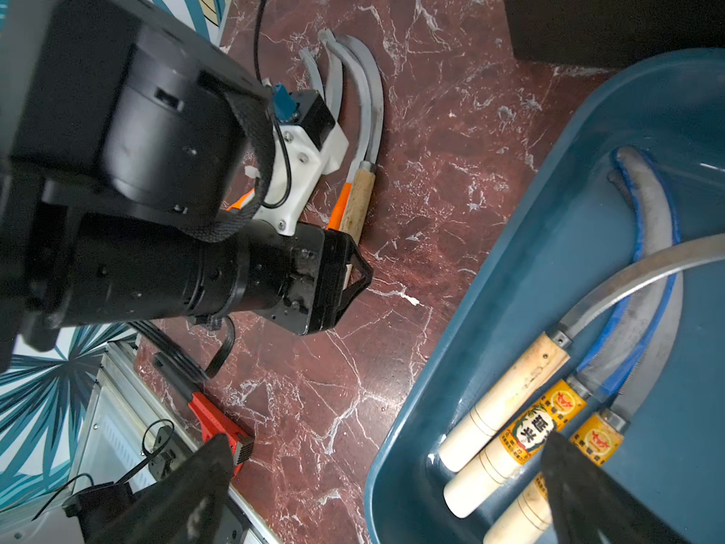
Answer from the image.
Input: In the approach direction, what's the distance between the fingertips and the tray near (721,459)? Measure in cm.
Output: 6.5cm or so.
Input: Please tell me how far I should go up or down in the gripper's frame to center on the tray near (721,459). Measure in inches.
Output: It's 3.8in down.
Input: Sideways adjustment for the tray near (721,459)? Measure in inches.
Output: Approximately 8.3in to the right.
